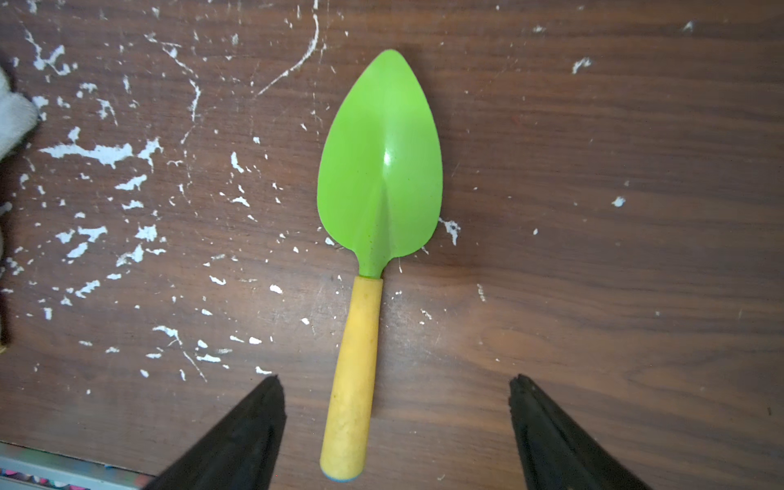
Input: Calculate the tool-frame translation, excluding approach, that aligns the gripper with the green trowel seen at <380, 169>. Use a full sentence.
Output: In gripper coordinates, pointing the fingers straight at the green trowel seen at <380, 169> calls for a shift of 0.7 centimeters to the left and 5.4 centimeters up.
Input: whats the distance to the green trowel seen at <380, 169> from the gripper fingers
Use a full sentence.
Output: From the fingertips, the distance to the green trowel seen at <380, 169> comes to 10.1 centimeters.
